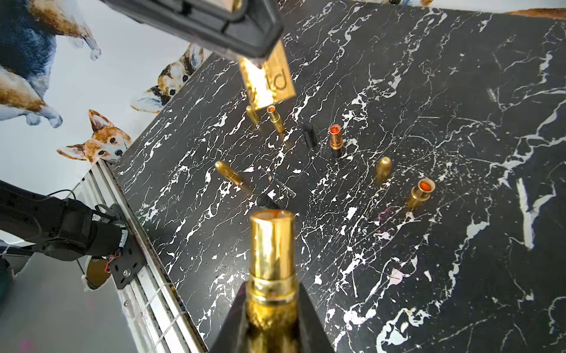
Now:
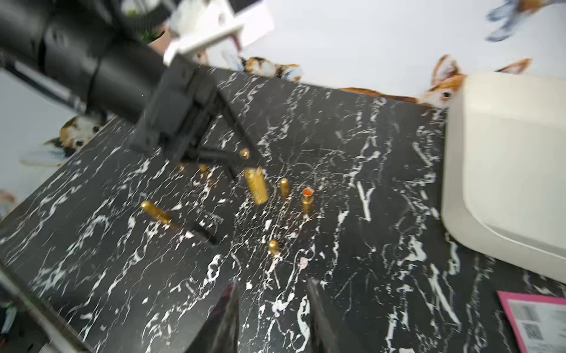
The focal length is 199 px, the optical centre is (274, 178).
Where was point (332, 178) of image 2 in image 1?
[465, 166]
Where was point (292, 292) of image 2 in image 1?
[373, 308]
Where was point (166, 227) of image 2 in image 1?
[238, 189]
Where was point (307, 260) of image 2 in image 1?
[402, 275]
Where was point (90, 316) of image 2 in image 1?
[173, 255]
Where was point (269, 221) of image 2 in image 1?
[353, 208]
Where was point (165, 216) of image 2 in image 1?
[237, 178]
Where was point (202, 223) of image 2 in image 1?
[272, 193]
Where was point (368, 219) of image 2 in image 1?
[528, 245]
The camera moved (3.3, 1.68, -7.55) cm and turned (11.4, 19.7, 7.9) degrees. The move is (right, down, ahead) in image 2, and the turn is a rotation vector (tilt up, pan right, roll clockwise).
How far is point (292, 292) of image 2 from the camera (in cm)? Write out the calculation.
Same point in image 1: (373, 308)
Lens distortion: small, but non-square pixels can throw off triangulation
Estimated depth ≈ 31.9 cm
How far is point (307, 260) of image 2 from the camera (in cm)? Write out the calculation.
Same point in image 1: (402, 275)
Lens distortion: small, but non-square pixels can throw off triangulation
Estimated depth ≈ 34.1 cm
